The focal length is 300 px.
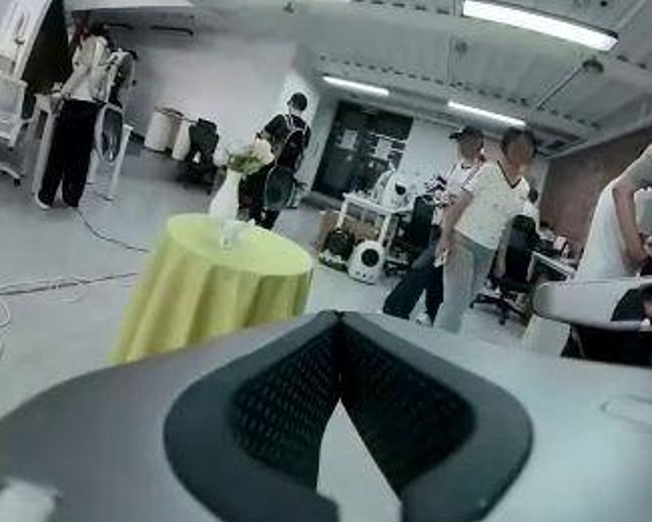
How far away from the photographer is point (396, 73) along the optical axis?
4.202 meters

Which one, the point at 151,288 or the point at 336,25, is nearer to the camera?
the point at 151,288

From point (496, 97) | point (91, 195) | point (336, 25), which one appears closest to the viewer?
point (91, 195)

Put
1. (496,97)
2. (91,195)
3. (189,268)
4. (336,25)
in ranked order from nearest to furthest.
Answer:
(189,268) < (91,195) < (336,25) < (496,97)

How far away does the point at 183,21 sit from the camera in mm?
3914

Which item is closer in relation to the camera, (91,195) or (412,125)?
(91,195)

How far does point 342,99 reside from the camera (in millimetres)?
4857

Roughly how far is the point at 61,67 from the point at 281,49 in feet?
15.621

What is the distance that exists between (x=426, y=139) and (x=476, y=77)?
141.9cm

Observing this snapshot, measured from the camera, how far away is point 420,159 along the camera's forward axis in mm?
4778

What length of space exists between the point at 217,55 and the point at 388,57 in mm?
2864

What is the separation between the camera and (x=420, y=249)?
10.930 ft

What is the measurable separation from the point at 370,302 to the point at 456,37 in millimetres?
3013

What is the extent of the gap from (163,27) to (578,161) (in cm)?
770.4

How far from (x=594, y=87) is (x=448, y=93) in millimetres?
2184

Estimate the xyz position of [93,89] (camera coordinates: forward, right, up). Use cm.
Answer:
(167.3, -175.1, 114.0)

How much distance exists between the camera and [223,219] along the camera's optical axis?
1.058 m

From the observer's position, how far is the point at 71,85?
158.0 centimetres

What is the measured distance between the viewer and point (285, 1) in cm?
274.2

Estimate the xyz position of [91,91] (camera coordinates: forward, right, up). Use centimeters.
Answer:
(167.3, -176.5, 112.4)

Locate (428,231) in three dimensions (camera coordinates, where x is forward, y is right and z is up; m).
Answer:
(3.559, 1.229, 0.318)

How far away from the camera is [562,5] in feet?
4.787
